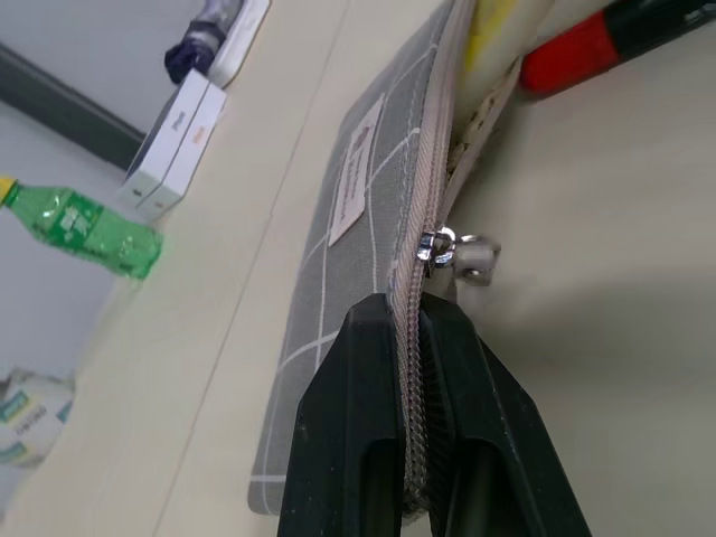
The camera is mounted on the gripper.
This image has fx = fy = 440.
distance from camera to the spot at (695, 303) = 9.4 centimetres
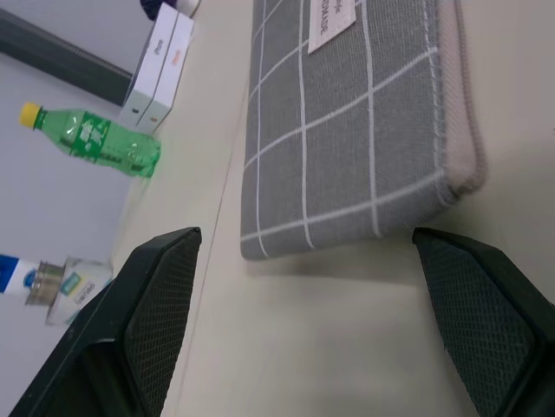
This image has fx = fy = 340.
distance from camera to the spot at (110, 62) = 81.4 centimetres
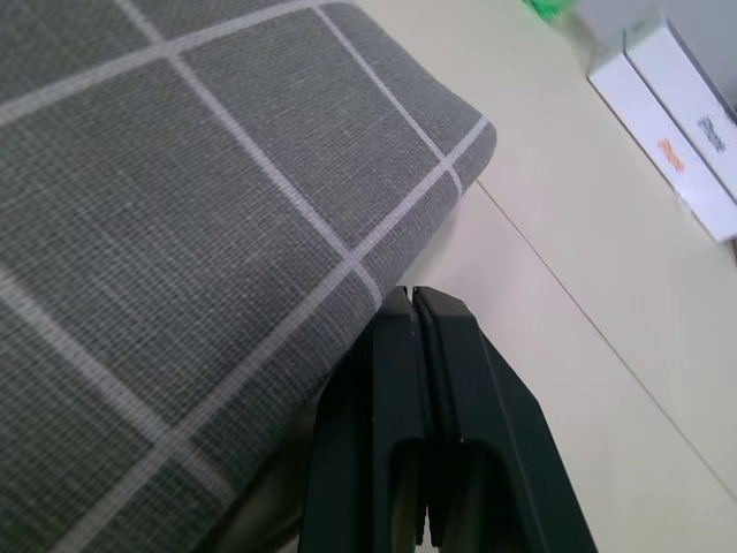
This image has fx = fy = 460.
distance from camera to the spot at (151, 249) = 6.1 centimetres
